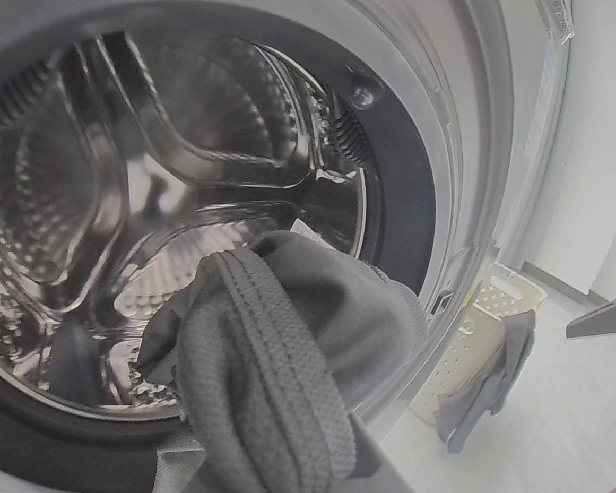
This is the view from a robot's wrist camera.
**Say the depth of the surface at column 106, row 260. (in centimeters) A rough figure will do. Leave out the unit.**
32

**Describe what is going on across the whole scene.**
Grey fabric is held at the opening of a front-loading machine with a shiny metal interior. To the right, a cream-coloured basket with holes stands on a pale floor, with a dark grey cloth draped over its side.

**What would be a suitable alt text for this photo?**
Close-up of grey laundry at the mouth of a front-loading washing machine, with a laundry basket nearby.

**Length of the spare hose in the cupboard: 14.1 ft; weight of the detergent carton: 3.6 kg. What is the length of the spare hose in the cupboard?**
The spare hose is 14.1 ft long.

**Tell me the distance from the viewpoint to the steel drum at column 130, row 173. (in centimeters) A rough figure will do. Leave out the unit.**
28

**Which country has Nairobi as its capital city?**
Nairobi is the capital of Kenya.

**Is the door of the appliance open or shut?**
The door is open.

